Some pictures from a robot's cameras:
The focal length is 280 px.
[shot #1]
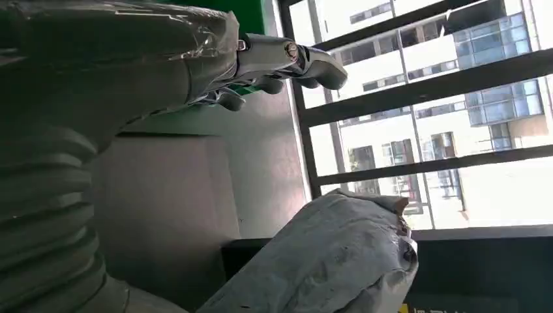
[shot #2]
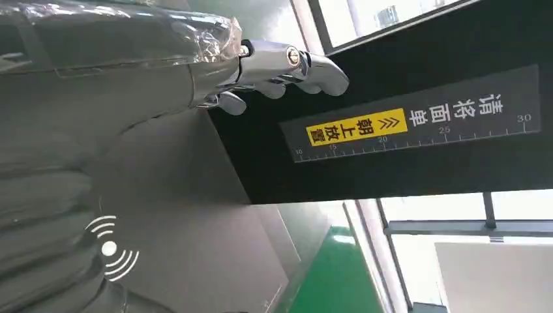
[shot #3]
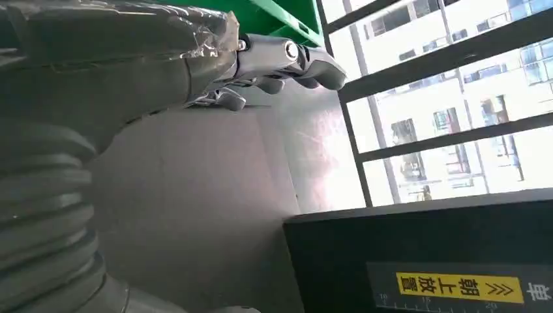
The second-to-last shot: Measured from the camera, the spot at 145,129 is 26.1 centimetres away.
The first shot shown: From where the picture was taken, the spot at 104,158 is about 23.5 centimetres away.
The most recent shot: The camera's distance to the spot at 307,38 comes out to 30.3 centimetres.
